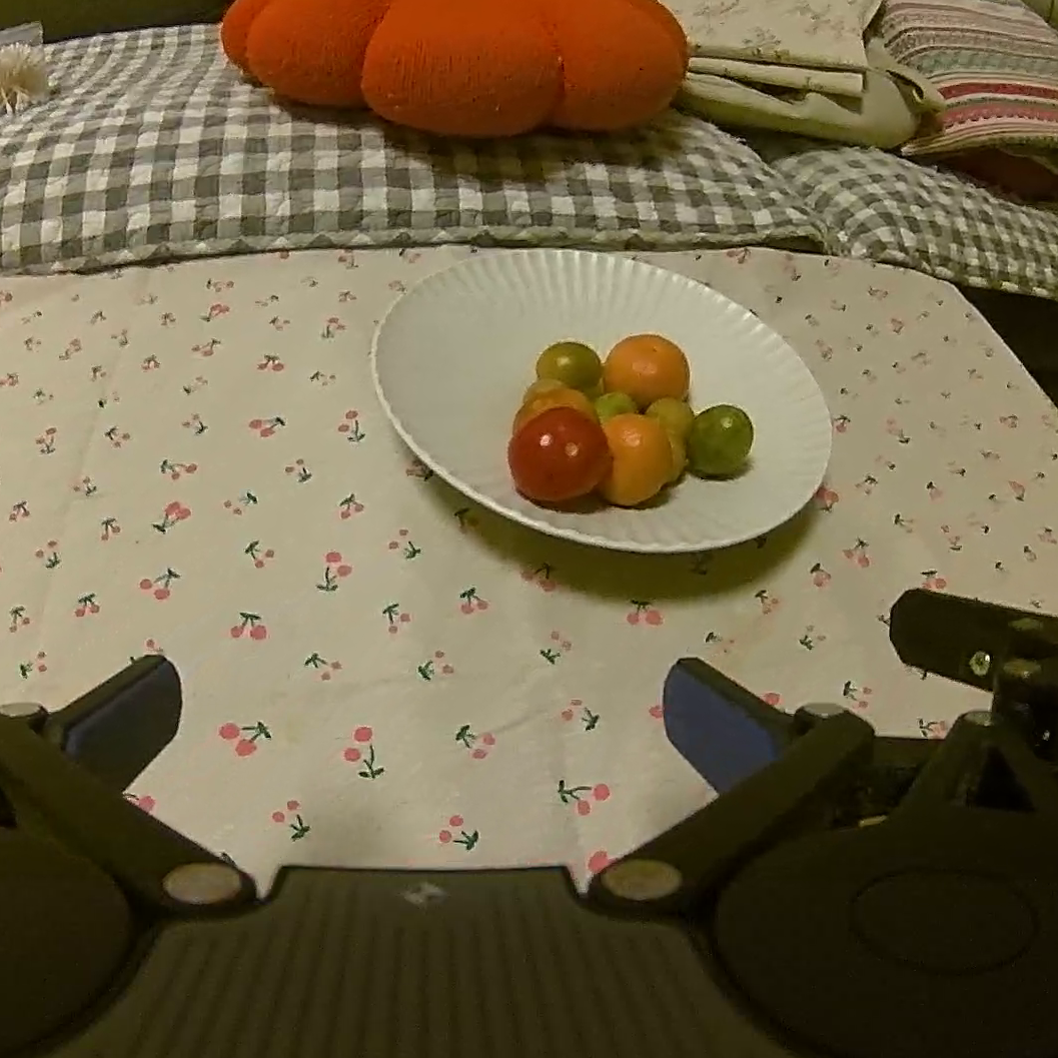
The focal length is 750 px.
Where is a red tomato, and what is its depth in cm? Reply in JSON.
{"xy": [562, 450], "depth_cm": 25.9}
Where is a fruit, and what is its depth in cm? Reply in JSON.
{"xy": [645, 368], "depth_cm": 33.1}
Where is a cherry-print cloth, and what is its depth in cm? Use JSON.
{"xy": [67, 477], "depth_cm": 31.8}
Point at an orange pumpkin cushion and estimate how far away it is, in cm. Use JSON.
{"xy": [483, 43], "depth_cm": 40.7}
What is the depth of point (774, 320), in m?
0.438
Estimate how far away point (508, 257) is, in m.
0.388
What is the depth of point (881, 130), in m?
0.555
